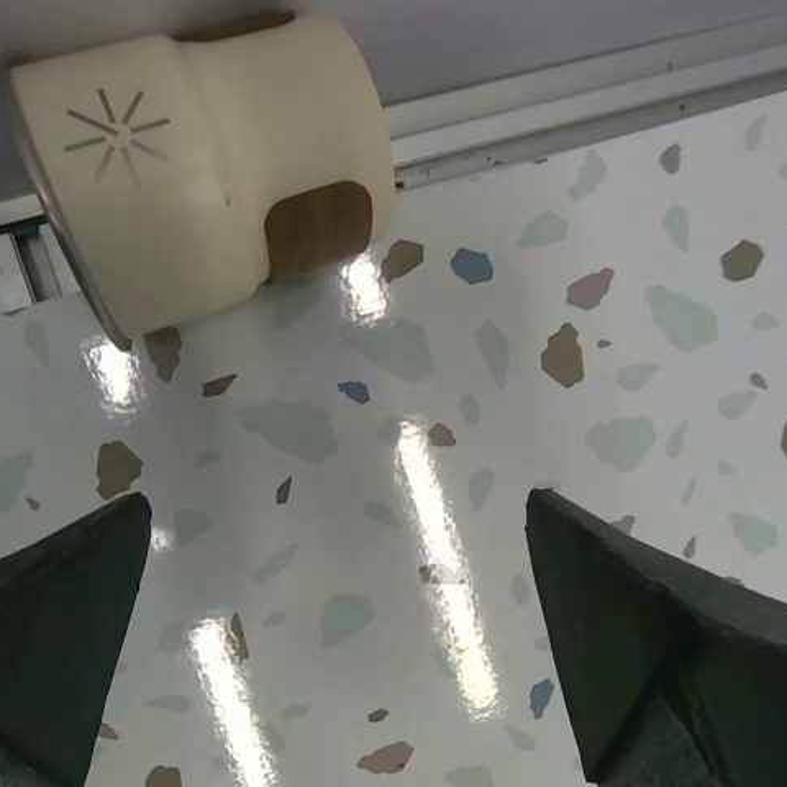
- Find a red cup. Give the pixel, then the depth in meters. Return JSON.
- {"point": null, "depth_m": null}
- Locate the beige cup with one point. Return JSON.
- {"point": [192, 164]}
